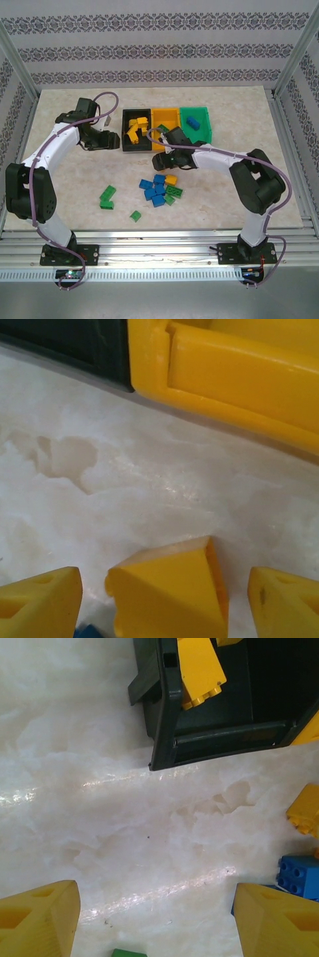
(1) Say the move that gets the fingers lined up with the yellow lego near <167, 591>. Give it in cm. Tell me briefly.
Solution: 0.1 cm right and 0.5 cm down, then it's aligned.
